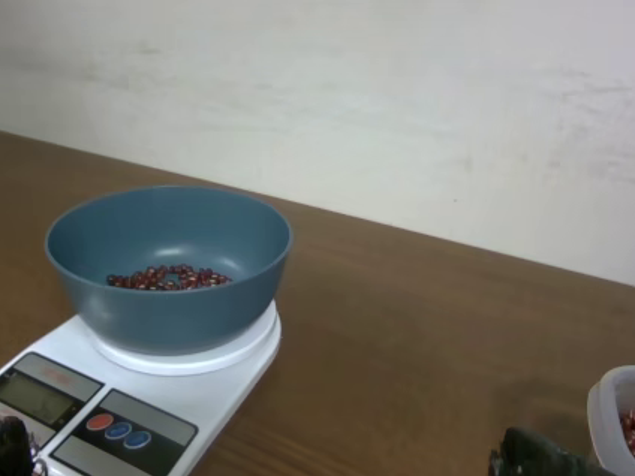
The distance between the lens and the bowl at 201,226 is 16.4 in.
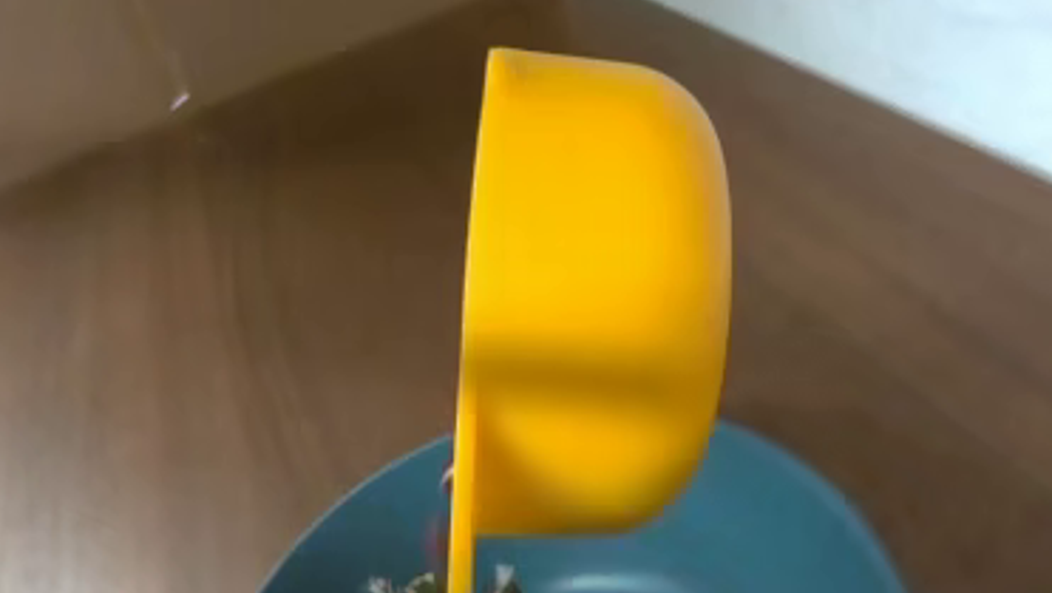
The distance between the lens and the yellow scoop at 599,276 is 3.8 in.
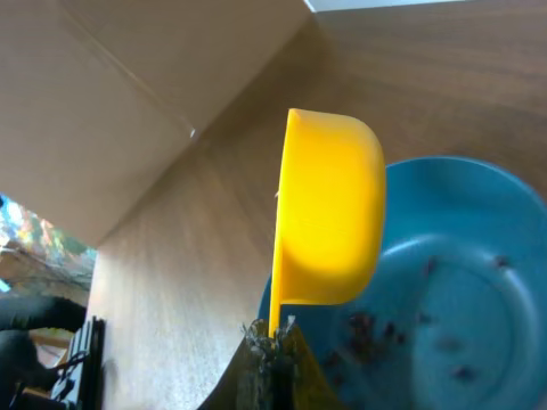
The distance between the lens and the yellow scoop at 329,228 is 3.8 in.
